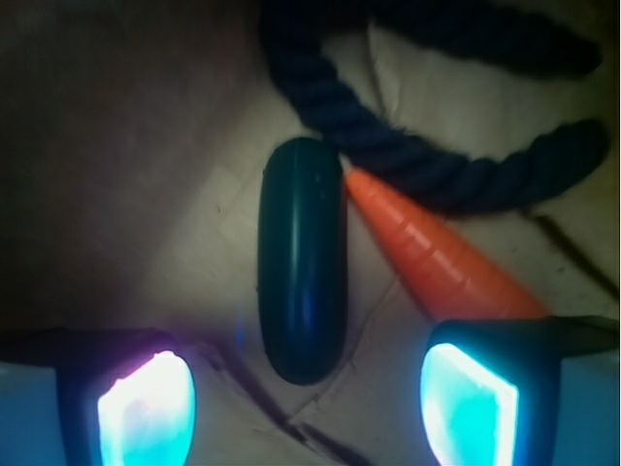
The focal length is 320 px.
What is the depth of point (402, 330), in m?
0.102
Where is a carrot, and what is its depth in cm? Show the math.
Position in the image: (458, 283)
Endpoints: (410, 290), (456, 234)
Span in the image = √((456 − 410)² + (290 − 234)²) = 72 px
Real span ≈ 2.1 cm
Depth = focal length × real span ÷ span in the image = 320 × 2.1 ÷ 72 = 9.3 cm
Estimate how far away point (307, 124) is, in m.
0.103
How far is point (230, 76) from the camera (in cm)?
9.8
